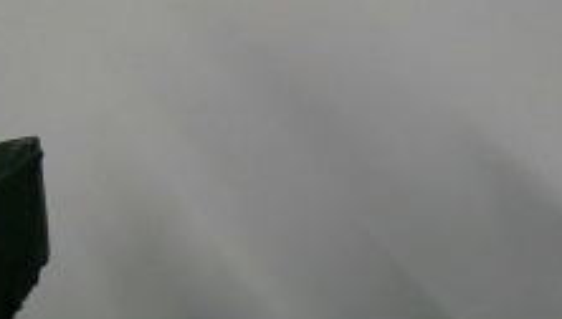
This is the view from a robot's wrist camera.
Q: Depth comparison between the spot at (x=26, y=259) and the spot at (x=489, y=272): which is farther?
A: spot at (x=489, y=272)
Q: Work out how far the spot at (x=137, y=11) is from the camera's viewpoint. Report lengths in metres. Round it.
A: 0.17
Q: Okay, the spot at (x=198, y=110) versus the spot at (x=218, y=294): which one's closer to the camera?
A: spot at (x=218, y=294)
Q: Depth to the spot at (x=446, y=175), please. Report lengths in metres. Round it.
A: 0.14
Q: What is the distance between the spot at (x=218, y=294) and the spot at (x=26, y=259), measured point to point, in metres? Round it.
A: 0.06
Q: Say the depth of the spot at (x=284, y=130). Report lengths in metres. Round it.
A: 0.15
